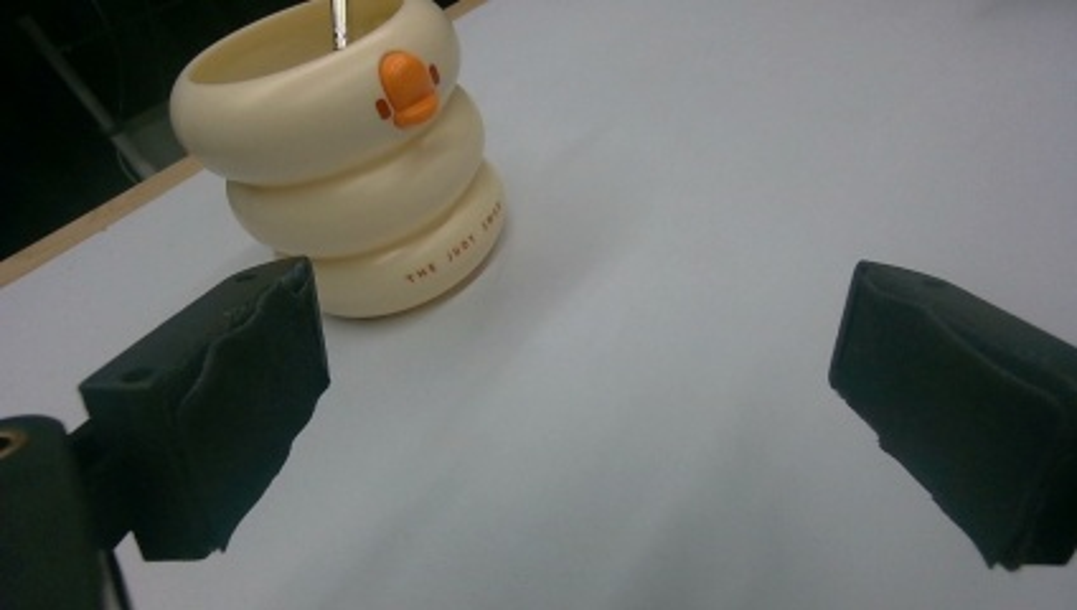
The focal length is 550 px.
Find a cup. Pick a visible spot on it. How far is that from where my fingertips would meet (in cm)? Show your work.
Where the fingertips would meet: pixel (587, 315), depth ≈ 11.2 cm
Cup: pixel (344, 166), depth ≈ 17.5 cm
Forward = object depth - fingertip depth = 17.5 - 11.2 = 6.3 cm
Right of the fingertips ≈ -7.2 cm
Down from the fingertips ≈ -4.6 cm
Distance = √(forward² + right² + down²) = √(6.3² + (-7.2)² + (-4.6)²) = 10.6 cm
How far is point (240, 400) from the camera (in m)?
0.072
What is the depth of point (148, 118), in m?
1.425
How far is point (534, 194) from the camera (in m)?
0.267
